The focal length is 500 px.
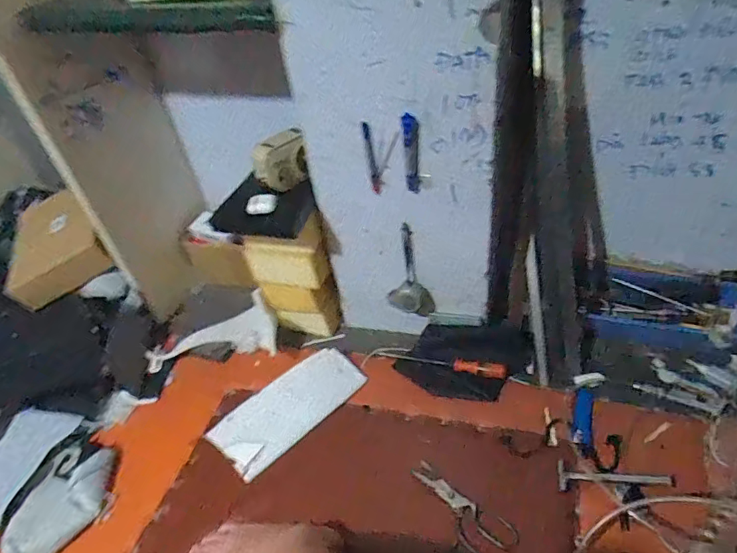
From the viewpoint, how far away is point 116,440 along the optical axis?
100.3 centimetres

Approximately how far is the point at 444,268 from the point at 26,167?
1.142 m

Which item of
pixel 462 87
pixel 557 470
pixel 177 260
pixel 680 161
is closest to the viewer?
pixel 462 87

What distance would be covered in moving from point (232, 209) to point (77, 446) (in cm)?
53.7

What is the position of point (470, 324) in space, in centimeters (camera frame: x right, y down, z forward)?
(22.0, 10.2, 104.7)

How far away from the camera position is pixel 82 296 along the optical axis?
1139 millimetres

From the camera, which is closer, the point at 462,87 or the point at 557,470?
the point at 462,87

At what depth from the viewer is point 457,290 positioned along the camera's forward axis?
3.298 ft

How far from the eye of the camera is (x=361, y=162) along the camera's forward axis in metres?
0.857

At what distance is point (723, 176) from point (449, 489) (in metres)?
0.846

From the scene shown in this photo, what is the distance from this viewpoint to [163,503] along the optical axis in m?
0.903

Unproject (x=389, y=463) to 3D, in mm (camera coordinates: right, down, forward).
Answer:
(41, 337, 894)

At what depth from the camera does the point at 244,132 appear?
3.638 feet

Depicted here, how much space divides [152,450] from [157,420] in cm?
6.4

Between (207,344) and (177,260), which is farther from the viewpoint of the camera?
(177,260)

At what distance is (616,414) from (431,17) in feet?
2.518

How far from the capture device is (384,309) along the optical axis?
1.066 metres

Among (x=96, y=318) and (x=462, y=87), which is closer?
(x=462, y=87)

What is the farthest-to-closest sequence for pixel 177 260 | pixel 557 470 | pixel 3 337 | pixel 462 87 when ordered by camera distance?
pixel 177 260
pixel 3 337
pixel 557 470
pixel 462 87

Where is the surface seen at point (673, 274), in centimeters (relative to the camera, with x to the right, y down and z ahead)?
(71.2, -0.6, 109.7)

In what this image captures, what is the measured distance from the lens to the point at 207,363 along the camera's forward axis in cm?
110.5

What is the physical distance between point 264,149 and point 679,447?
92.6cm

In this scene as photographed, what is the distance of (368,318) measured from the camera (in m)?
1.103
